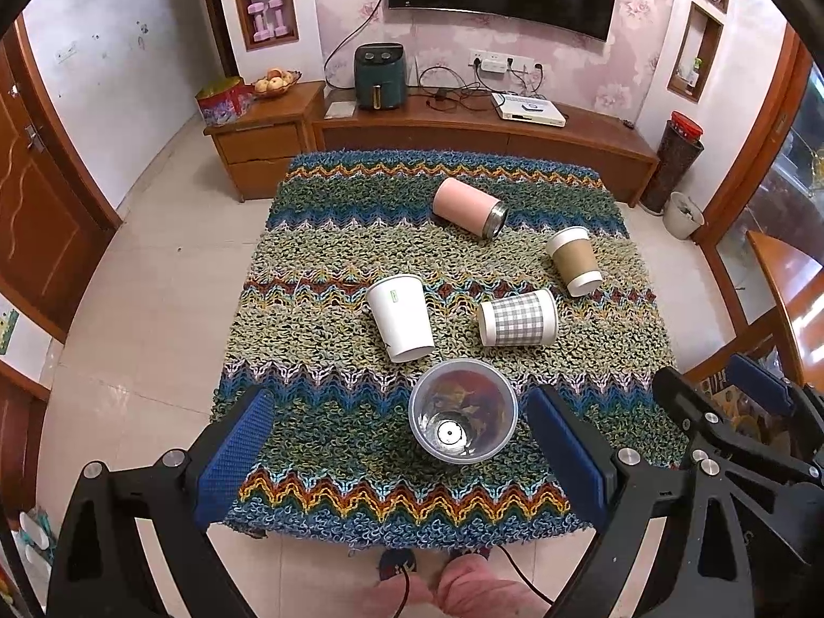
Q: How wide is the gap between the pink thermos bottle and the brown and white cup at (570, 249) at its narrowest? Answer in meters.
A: 0.071 m
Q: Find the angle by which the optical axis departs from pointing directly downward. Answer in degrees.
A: 29 degrees
